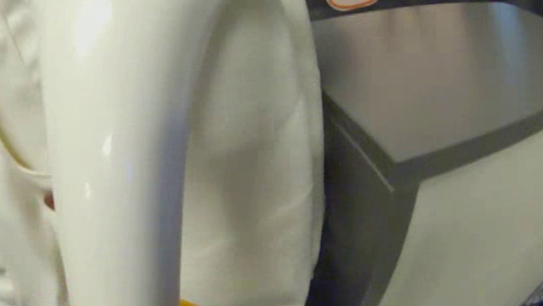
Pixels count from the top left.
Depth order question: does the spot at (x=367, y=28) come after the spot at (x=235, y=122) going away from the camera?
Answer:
yes
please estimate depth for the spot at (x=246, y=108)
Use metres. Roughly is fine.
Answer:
0.15 m
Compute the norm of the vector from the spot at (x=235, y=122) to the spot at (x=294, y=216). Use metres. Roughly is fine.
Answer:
0.07 m
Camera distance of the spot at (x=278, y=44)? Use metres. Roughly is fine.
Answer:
0.15 m
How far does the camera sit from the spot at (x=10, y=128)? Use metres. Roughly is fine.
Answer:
0.14 m
